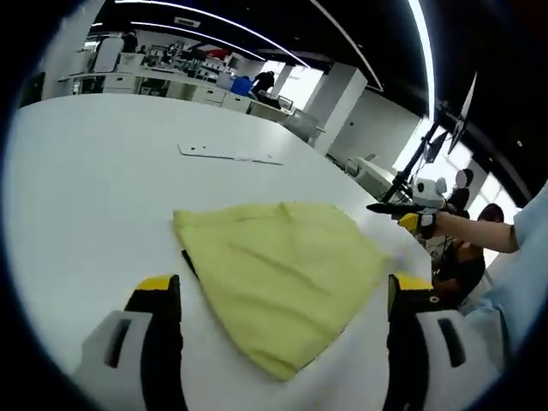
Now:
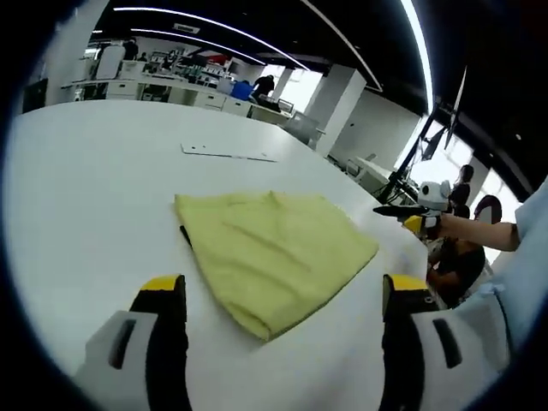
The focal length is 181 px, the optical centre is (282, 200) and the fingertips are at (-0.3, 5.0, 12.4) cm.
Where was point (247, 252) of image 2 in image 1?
[259, 279]
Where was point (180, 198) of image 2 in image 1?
[179, 215]
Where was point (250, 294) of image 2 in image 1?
[264, 331]
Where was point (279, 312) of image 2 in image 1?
[296, 348]
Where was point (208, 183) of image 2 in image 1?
[210, 192]
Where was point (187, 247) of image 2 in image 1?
[192, 275]
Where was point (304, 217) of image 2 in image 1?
[317, 231]
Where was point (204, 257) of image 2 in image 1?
[211, 288]
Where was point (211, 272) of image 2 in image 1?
[221, 306]
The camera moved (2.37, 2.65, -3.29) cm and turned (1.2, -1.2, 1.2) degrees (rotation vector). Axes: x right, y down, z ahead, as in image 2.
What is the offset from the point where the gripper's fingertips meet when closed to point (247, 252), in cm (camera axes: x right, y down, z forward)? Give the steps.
Same point in image 1: (259, 279)
Lens distortion: too large to triangulate
Depth by eye ≈ 21.6 cm
Right of the camera ≈ -4.4 cm
Down from the camera ≈ 6.5 cm
From the fingertips = (right, down, depth) − fingertips = (-4.4, 6.5, 21.6) − (-0.3, 5.0, 12.4) = (-4.1, 1.5, 9.2) cm
If I closed now, would that point be between the fingertips? no
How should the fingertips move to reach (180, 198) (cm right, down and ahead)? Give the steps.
Same point in image 1: (179, 215)
Lens distortion: too large to triangulate
Depth by eye ≈ 22.6 cm
Right of the camera ≈ -14.5 cm
Down from the camera ≈ -0.3 cm
From the fingertips = (right, down, depth) − fingertips = (-14.5, -0.3, 22.6) − (-0.3, 5.0, 12.4) = (-14.2, -5.3, 10.2) cm
If I closed now, would that point be between the fingertips? no
